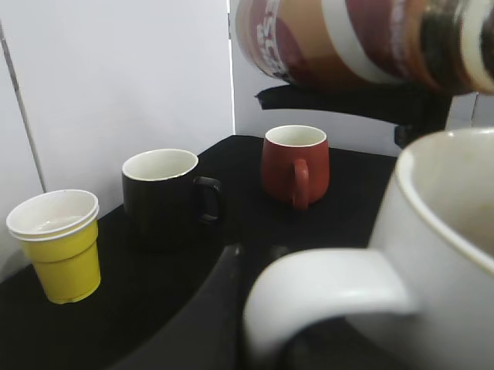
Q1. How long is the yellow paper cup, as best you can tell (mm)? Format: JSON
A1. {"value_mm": 101}

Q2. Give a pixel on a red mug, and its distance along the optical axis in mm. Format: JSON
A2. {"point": [295, 161], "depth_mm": 453}

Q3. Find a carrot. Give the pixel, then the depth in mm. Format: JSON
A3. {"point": null, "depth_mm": null}

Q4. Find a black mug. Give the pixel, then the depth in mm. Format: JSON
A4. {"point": [166, 193], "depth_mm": 383}

